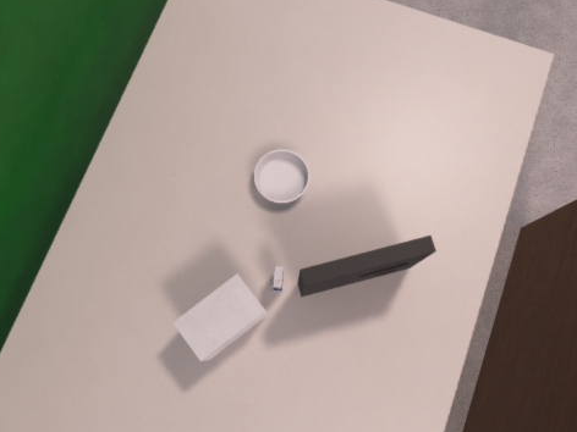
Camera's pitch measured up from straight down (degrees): 14
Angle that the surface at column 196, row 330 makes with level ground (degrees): 0
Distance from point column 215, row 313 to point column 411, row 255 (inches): 10.4
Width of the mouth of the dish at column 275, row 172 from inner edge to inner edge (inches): 3.1
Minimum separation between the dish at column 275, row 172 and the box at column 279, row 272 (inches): 4.0
